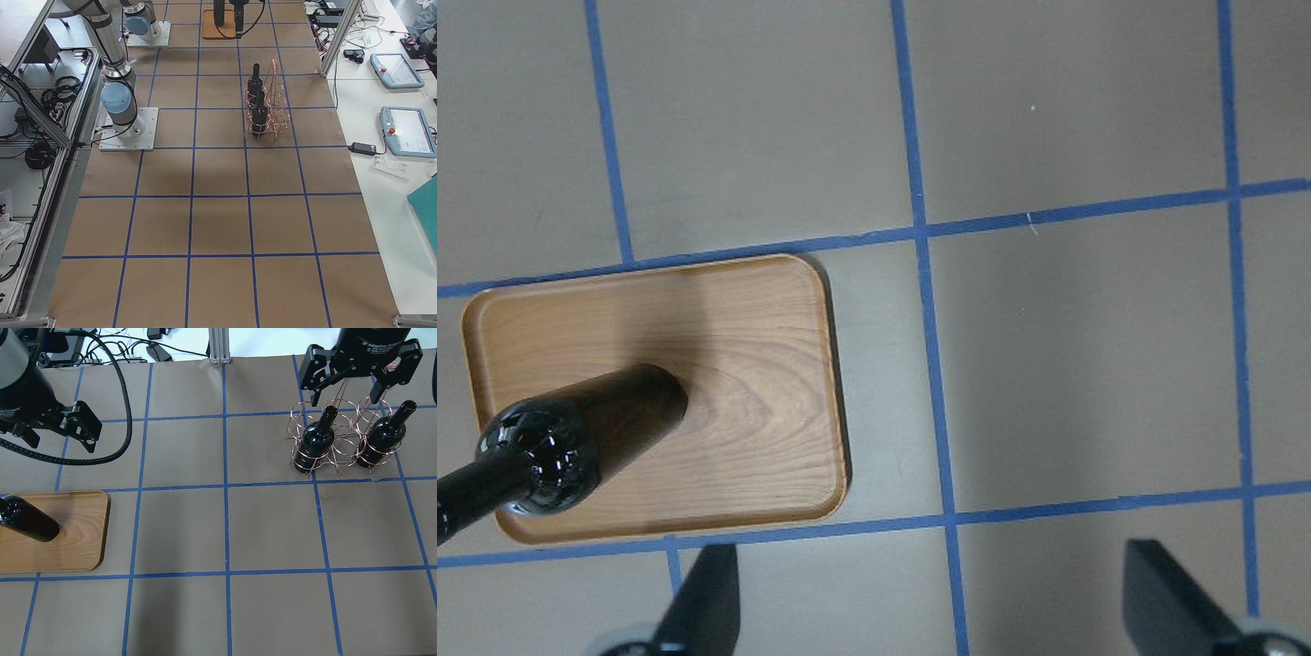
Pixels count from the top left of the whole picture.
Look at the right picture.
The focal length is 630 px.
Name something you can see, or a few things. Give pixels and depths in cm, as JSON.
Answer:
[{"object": "bottle", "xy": [588, 437], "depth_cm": 38.2}, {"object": "tray", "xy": [765, 395], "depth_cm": 52.7}]

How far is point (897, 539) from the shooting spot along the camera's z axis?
53.6 cm

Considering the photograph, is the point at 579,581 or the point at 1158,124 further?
the point at 579,581

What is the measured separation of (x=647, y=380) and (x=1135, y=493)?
1.322ft

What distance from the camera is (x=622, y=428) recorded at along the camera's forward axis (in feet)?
1.376

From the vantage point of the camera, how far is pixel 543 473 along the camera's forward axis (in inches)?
14.05

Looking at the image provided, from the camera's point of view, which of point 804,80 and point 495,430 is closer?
point 495,430

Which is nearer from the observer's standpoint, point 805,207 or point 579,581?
point 805,207

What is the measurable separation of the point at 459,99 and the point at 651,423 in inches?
12.54

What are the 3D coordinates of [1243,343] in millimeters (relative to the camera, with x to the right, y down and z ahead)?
(288, 13, 499)

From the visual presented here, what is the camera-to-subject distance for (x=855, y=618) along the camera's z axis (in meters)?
0.546

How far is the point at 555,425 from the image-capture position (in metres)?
0.374

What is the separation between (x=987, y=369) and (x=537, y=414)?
1.062 ft

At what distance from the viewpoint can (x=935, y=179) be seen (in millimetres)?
500

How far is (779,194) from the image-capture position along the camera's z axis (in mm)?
509

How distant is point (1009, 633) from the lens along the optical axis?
539 mm

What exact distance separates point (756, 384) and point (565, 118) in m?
0.268

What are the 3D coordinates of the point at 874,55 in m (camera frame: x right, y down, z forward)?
(-0.004, -0.212, 0.492)
